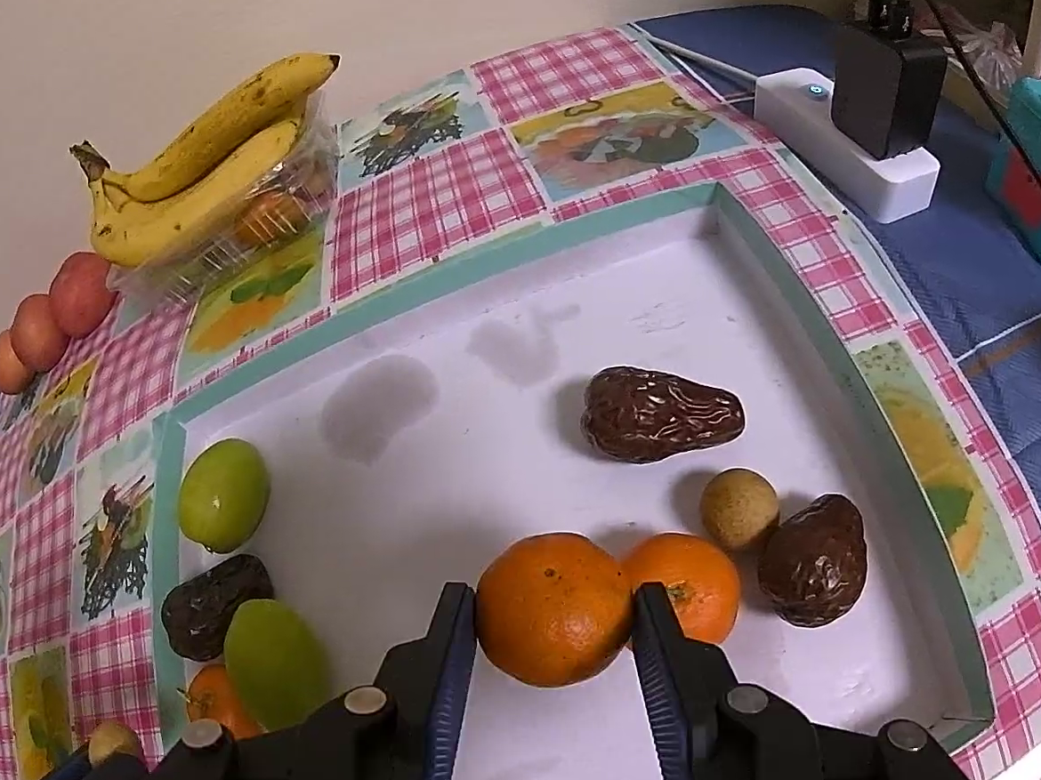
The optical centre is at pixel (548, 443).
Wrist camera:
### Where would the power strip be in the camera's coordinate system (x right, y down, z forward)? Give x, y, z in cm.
(13.3, -19.6, 23.2)

